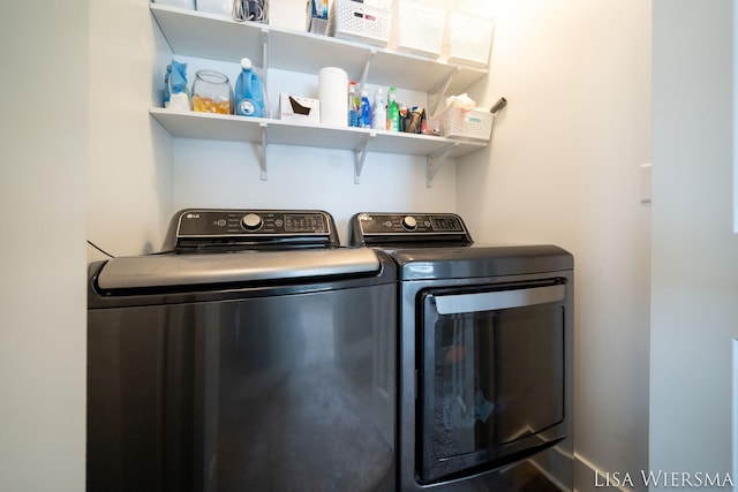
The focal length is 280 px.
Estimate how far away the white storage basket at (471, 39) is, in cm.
139.3
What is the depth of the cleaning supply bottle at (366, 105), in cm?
136.5
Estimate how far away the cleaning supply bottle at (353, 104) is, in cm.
135.7
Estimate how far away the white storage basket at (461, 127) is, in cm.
140.2
